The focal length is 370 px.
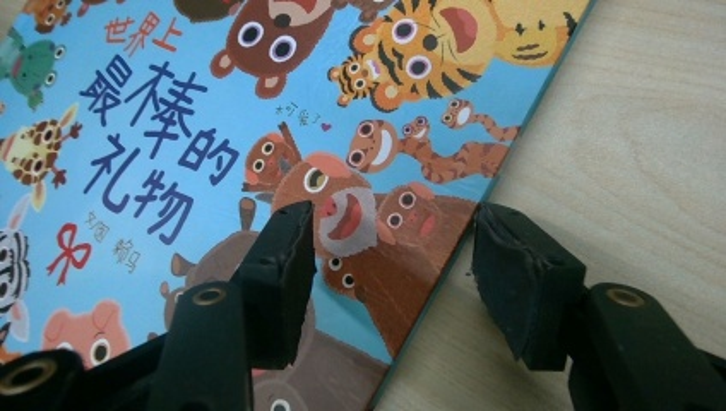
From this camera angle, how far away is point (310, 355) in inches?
4.81

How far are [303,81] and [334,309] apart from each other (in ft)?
0.290

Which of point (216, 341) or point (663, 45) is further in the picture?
point (663, 45)

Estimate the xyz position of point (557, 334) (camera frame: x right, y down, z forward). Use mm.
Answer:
(36, 24, 69)

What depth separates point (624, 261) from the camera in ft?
0.329

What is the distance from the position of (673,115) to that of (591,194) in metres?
0.031

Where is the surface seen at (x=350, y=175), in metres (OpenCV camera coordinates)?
(-0.004, -0.010, 0.132)

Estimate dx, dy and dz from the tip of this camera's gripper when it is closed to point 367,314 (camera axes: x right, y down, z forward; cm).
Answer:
(-0.7, 2.8, 0.7)

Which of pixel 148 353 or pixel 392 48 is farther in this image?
pixel 392 48

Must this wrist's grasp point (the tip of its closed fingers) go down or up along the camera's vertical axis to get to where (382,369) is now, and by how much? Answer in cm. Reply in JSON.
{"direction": "down", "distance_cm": 4.4}

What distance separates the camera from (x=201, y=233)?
0.488ft

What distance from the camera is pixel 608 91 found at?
11.1 cm

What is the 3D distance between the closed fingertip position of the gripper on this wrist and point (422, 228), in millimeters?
13

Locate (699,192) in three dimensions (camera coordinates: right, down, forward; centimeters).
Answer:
(9.0, -0.3, 9.8)

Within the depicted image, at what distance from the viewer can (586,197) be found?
0.350 ft

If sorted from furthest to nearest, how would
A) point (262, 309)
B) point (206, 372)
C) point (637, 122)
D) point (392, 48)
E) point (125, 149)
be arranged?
point (125, 149) → point (392, 48) → point (637, 122) → point (262, 309) → point (206, 372)

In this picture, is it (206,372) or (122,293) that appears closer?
(206,372)

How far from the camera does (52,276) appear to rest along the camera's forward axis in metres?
0.172

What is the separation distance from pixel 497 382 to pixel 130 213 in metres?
0.159

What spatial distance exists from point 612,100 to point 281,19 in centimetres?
12.9

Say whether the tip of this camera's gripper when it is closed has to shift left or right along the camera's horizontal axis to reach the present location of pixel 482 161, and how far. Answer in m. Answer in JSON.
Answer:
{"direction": "right", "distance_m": 0.029}

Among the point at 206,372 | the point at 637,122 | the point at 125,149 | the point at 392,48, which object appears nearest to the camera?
the point at 206,372

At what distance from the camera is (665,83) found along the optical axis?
4.21 inches

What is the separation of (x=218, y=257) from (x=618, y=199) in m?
0.136

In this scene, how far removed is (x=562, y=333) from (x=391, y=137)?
3.24 inches

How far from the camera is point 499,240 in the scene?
0.260ft

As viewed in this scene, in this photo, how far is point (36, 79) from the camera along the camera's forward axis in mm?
210
